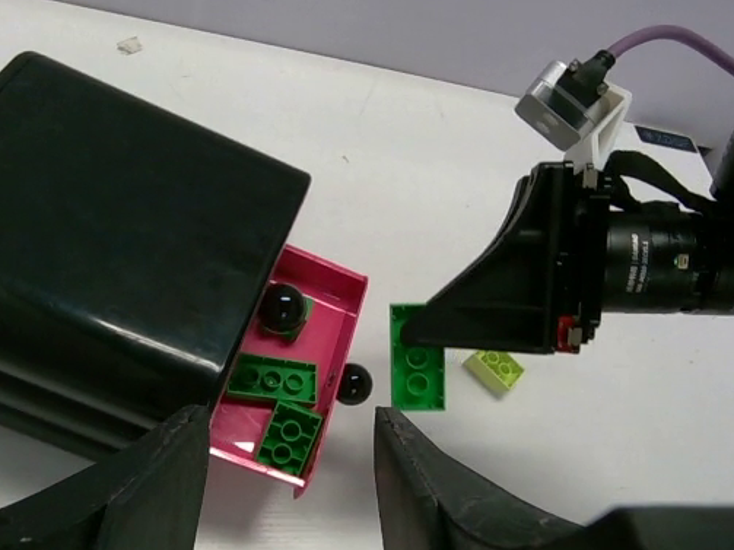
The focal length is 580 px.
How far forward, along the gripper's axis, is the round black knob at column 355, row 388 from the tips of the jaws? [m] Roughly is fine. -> About 0.15 m
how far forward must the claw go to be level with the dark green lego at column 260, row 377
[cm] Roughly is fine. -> About 16 cm
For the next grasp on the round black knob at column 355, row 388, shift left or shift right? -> Right
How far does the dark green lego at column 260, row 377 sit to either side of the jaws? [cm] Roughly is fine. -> Left by 3 cm
